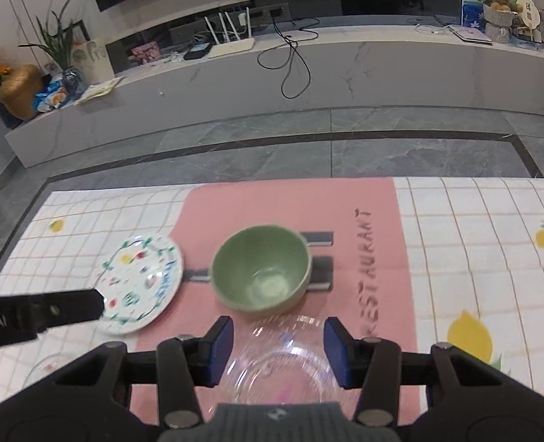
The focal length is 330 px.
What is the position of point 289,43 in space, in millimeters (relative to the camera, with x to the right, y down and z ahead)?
(65, -689, 1149)

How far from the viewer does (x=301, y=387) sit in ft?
0.857

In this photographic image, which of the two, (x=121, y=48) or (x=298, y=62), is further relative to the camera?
(x=121, y=48)

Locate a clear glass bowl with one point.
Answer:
(281, 365)

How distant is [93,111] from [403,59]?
142.7cm

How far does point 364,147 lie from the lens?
109.7cm

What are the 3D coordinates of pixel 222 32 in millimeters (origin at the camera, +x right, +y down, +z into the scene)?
(-222, -836, 1282)

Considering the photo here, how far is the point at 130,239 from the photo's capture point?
0.420m

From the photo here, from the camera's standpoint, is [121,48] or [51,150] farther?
[51,150]

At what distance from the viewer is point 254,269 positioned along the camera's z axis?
1.100 feet

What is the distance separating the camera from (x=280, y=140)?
122.2 centimetres

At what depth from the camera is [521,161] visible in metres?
0.908

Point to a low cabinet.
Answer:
(329,67)

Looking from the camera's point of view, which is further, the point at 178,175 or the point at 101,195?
the point at 178,175

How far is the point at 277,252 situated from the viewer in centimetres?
32.7

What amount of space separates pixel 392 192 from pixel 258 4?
1.248 m

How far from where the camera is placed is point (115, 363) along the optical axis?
0.072m

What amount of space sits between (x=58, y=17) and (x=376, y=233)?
73.11 inches

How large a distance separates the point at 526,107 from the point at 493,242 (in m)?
1.268
